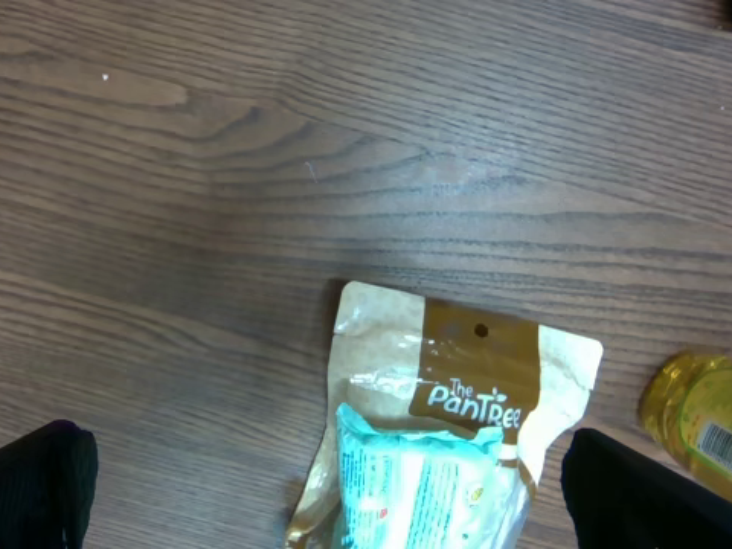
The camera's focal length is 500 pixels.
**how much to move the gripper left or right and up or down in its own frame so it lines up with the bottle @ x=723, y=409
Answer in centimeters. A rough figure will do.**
19 cm to the right; 9 cm down.

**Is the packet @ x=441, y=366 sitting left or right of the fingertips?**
Right.

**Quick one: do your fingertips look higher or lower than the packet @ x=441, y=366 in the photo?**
Lower.

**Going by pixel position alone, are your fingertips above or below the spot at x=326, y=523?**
Above.

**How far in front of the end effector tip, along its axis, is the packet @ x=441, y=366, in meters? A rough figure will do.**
0.13 m.

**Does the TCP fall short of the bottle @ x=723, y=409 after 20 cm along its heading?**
No.

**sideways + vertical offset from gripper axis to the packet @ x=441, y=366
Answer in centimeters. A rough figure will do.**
6 cm to the right; 8 cm down.

